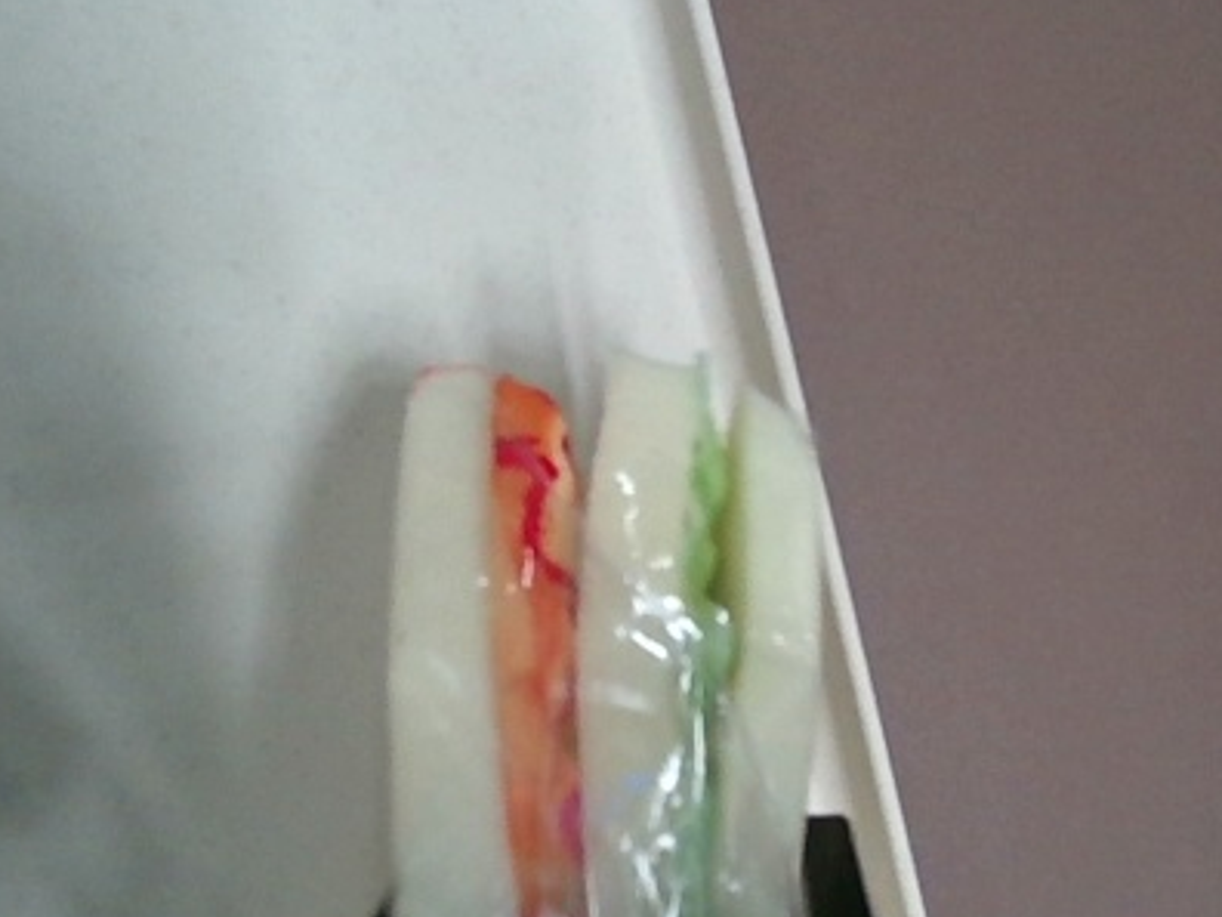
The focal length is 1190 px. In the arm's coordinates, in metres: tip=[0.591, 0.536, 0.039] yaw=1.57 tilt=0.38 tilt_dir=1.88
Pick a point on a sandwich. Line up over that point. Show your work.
Sandwich: at (603, 739)
Going straight down, the gripper lands at: (648, 867)
Gap right in the picture ≈ -0.007 m
Gap up in the picture ≈ 0.019 m
Picture right, in the arm's axes = (cos(yaw), sin(yaw)) = (cos(1.57), sin(1.57)) = (0.001, 1.000)
Picture up, in the arm's axes = (-sin(yaw), cos(yaw)) = (-1.000, 0.001)
Move = gap right · picture right + gap up · picture up = -0.007 · (0.001, 1.000) + 0.019 · (-1.000, 0.001) = (-0.019, -0.007) m
Goal = tip + move = (0.591, 0.536) + (-0.019, -0.007) = (0.572, 0.529) m
Length of the move = √((-0.019)² + (-0.007)²) = 0.02025 m
Lined up already (within 0.02 m)? 0.02025 ≥ 0.02, so no
